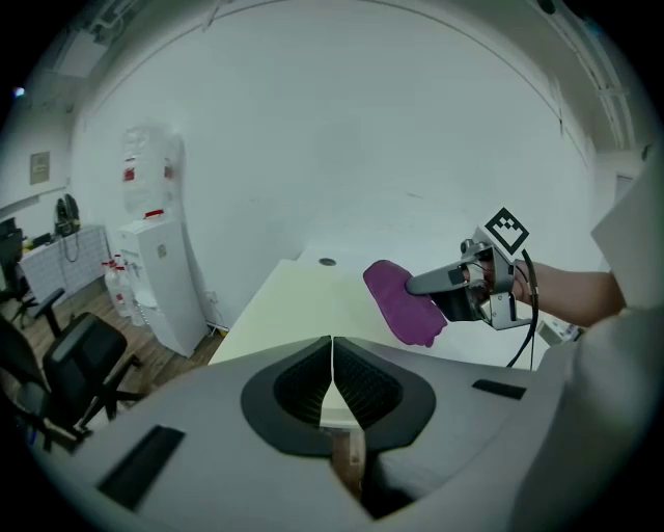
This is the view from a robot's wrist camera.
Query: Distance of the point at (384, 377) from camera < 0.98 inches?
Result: No.
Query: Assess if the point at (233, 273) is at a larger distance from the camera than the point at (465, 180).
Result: Yes.
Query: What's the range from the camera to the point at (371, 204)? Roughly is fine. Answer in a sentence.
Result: Seen from the camera, the point at (371, 204) lies at a depth of 24 inches.
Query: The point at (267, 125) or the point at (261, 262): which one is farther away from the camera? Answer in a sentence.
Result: When the point at (267, 125) and the point at (261, 262) are compared by camera distance, the farther is the point at (261, 262).
